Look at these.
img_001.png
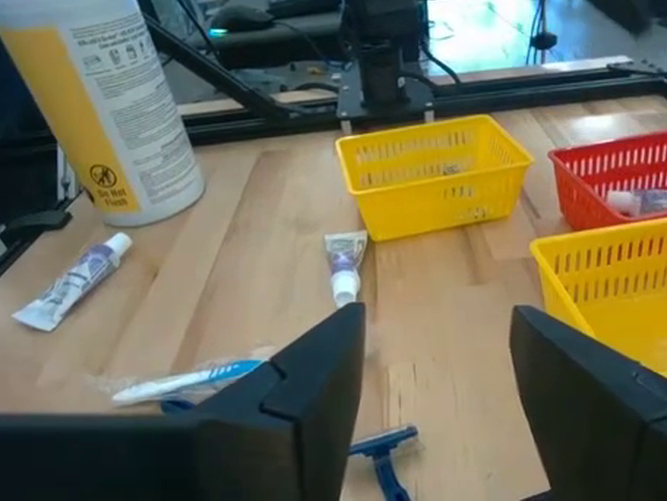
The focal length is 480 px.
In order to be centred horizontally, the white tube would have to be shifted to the right.
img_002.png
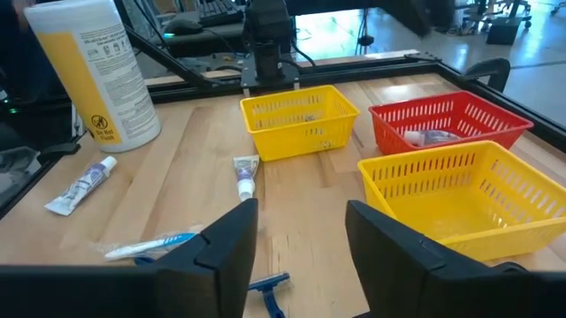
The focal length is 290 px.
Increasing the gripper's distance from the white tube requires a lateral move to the right.
